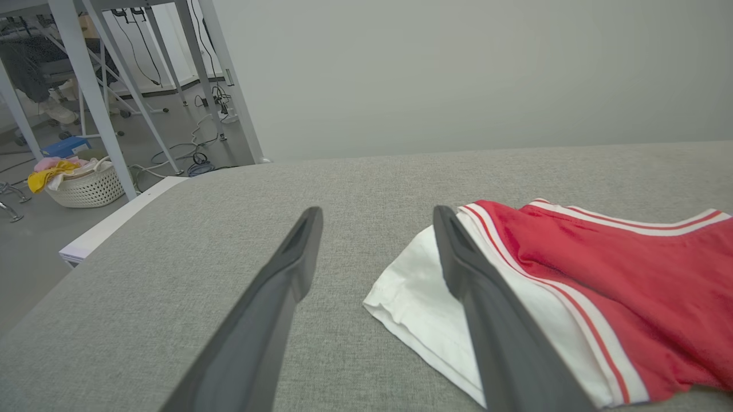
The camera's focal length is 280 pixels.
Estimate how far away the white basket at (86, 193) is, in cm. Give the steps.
True span: about 12.5 cm
Endpoints: (78, 177), (94, 207)
Span in pixels = sqrt((94 - 78)^2 + (207 - 177)^2) = 34 px
Depth = focal length * true span / span in pixels = 280 * 12.5 / 34 = 102.9 cm
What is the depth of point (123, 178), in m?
0.921
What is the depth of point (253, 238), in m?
0.272
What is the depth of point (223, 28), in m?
0.536
